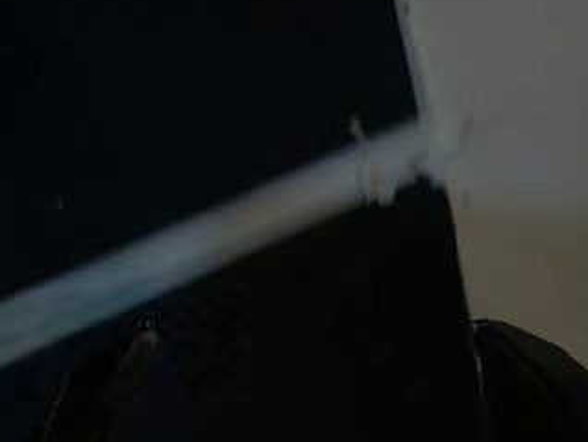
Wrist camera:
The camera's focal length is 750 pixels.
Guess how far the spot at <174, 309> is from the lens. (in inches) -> about 21.3 inches
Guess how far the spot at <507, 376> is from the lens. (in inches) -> about 3.8 inches
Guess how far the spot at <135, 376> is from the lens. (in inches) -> about 3.8 inches
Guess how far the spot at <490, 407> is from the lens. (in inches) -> about 4.1 inches
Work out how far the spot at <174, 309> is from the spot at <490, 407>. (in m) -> about 0.454 meters
